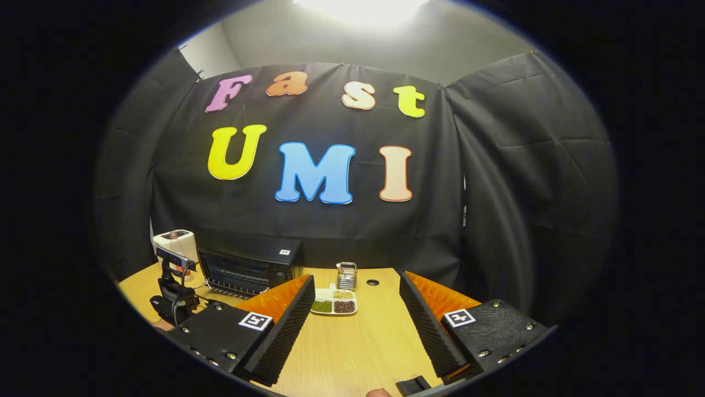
1. I need to know which is nearer the camera, the spot at pixel <406, 74> or the spot at pixel <222, 163>.
spot at pixel <222, 163>
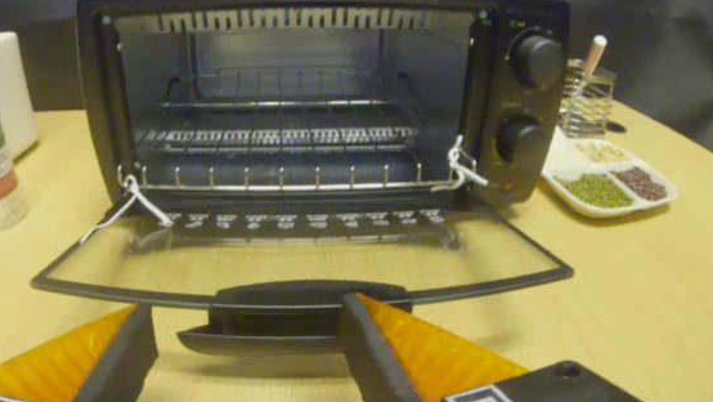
2. I need to know which is nearer the camera, the spot at pixel <433, 190> or the spot at pixel <545, 72>.
spot at pixel <545, 72>
